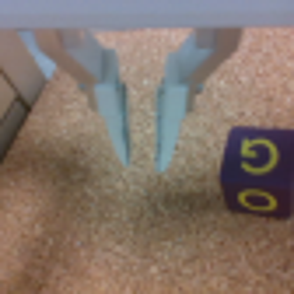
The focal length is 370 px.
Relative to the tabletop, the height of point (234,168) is 1.4 inches.
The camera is 7.6 inches above the tabletop.
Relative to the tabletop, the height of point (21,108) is 0.0 inches.
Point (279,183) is 1.3 inches above the tabletop.
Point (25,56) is 1.0 inches above the tabletop.
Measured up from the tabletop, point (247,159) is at 1.4 inches.
